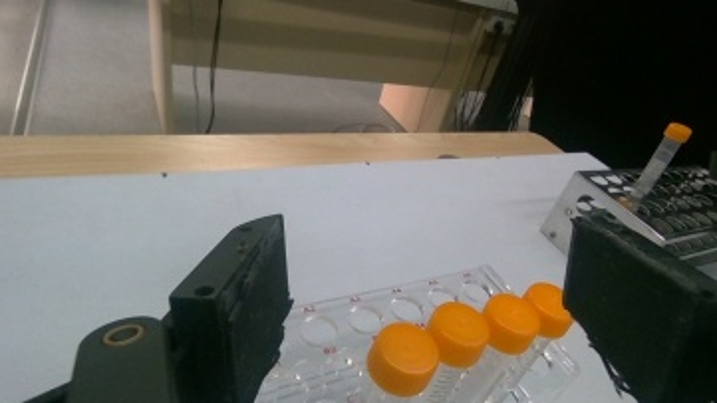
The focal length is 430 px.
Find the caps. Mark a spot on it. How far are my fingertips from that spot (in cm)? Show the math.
Where the fingertips would meet: pixel (421, 245), depth ≈ 11.2 cm
Caps: pixel (459, 332), depth ≈ 14.2 cm
Forward = object depth - fingertip depth = 14.2 - 11.2 = 3.0 cm
Right of the fingertips ≈ 1.5 cm
Down from the fingertips ≈ 2.9 cm
Total distance = √(forward² + right² + down²) = √(3.0² + 1.5² + 2.9²) = 4.4 cm
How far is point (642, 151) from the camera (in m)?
1.174
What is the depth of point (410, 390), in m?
0.130
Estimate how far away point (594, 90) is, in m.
1.283
